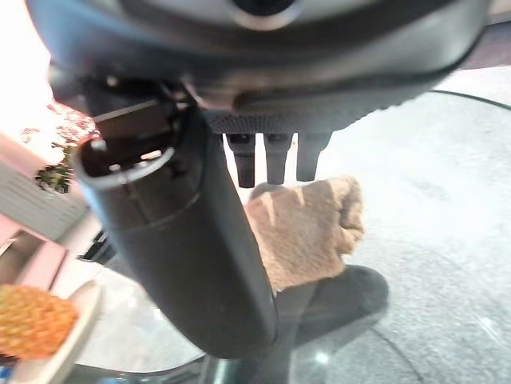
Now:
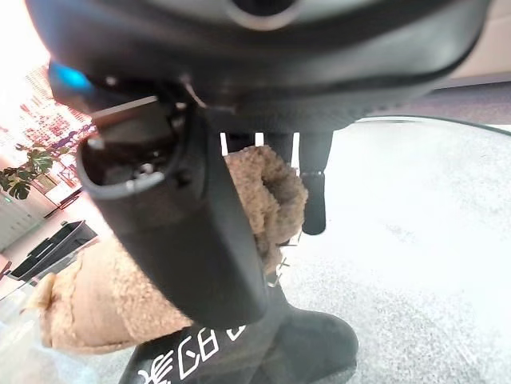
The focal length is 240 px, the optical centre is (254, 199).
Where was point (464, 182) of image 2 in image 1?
[493, 132]
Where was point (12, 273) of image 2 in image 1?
[84, 257]
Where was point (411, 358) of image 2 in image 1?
[438, 297]
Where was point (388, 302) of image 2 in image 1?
[417, 253]
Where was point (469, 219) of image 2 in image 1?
[497, 169]
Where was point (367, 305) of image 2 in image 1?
[397, 256]
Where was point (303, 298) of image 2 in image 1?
hidden
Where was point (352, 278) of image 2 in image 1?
[382, 234]
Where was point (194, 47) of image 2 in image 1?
on the gripper
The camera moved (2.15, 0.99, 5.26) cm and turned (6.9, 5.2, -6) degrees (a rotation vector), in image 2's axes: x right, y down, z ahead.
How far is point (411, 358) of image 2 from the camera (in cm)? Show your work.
In image 1: (438, 297)
Lens distortion: small
Corrected for the turn = (438, 297) rotated by (-6.9, -5.2, 6) degrees = (403, 343)
Shift in y = 343 - 358 = -15 px
Pixels from centre = 343 - 199 = 144 px
Depth = (focal length * move down - pixels from centre * move ahead) / shift = (240 * 0.99 - 144 * 5.26) / (-15) = (237.6 - 757.44) / (-15) = -519.84 / (-15) = 34.7 cm
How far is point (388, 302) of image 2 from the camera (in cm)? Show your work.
In image 1: (417, 253)
Lens distortion: small
Corrected for the turn = (417, 253) rotated by (-6.9, -5.2, 6) degrees = (385, 296)
Shift in y = 296 - 302 = -6 px, too small to triangulate
Depth: about 41.7 cm
